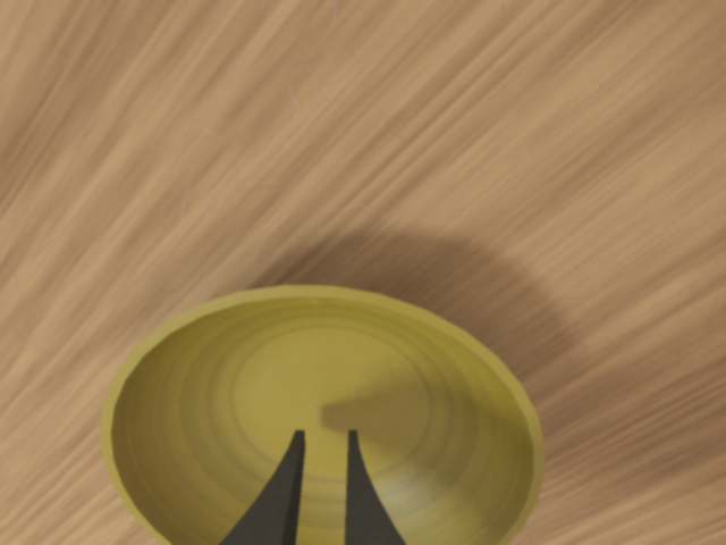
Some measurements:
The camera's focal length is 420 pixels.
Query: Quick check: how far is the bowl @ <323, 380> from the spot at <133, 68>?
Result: 10.7 cm
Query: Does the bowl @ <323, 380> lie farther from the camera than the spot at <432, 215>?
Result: yes
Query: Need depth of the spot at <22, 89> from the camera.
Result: 11.2 cm
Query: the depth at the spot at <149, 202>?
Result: 12.4 cm
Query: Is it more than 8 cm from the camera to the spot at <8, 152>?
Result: yes
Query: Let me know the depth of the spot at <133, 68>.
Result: 10.9 cm
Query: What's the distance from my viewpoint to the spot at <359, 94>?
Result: 10.9 cm
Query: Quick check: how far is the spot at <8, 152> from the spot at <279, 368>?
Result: 10.1 cm
